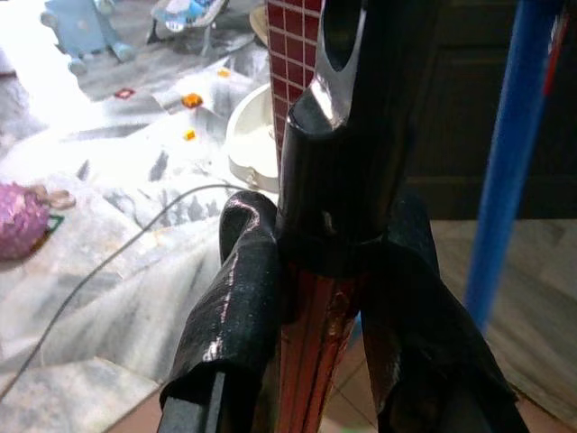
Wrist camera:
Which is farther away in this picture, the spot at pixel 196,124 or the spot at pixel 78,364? spot at pixel 196,124
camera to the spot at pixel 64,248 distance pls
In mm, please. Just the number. 1077
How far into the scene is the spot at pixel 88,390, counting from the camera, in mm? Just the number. 814
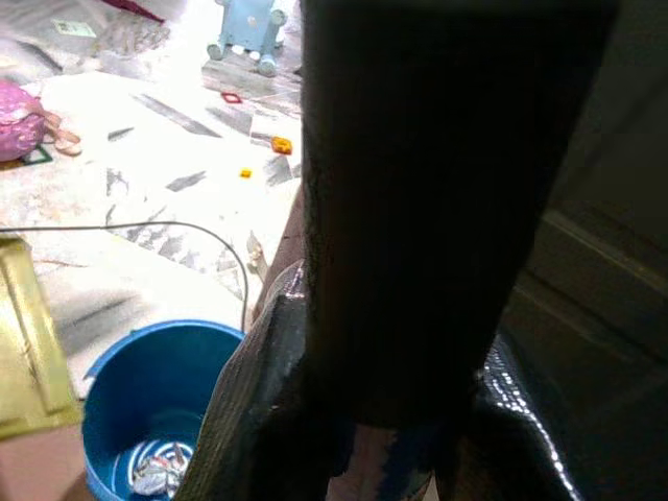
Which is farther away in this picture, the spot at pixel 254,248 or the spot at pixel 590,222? spot at pixel 254,248
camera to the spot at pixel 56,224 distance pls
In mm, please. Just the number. 1006
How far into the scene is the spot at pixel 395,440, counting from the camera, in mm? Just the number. 62
